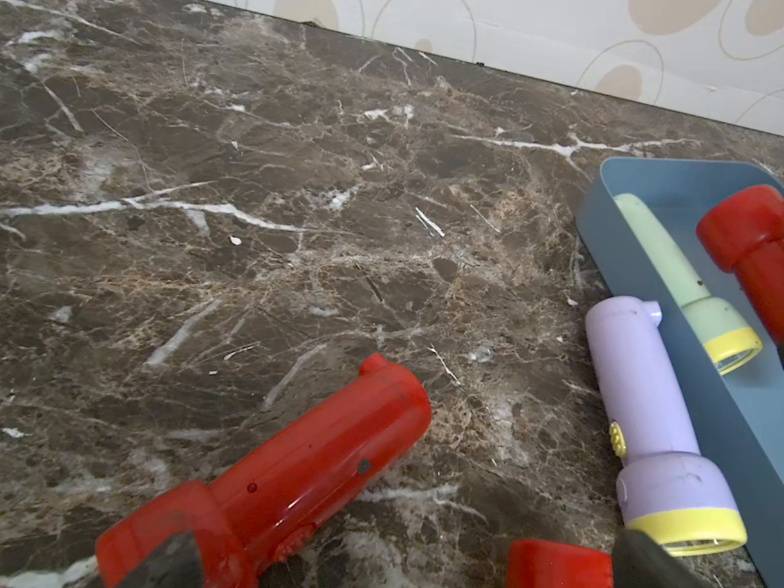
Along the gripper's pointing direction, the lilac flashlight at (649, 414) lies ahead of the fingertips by 4.0 in.
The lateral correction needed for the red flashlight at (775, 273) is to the right.
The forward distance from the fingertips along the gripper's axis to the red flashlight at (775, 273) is 6.5 in.
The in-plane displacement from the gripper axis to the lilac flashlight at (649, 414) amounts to 4.6 in right and 1.9 in down.
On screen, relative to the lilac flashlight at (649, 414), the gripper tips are lower.
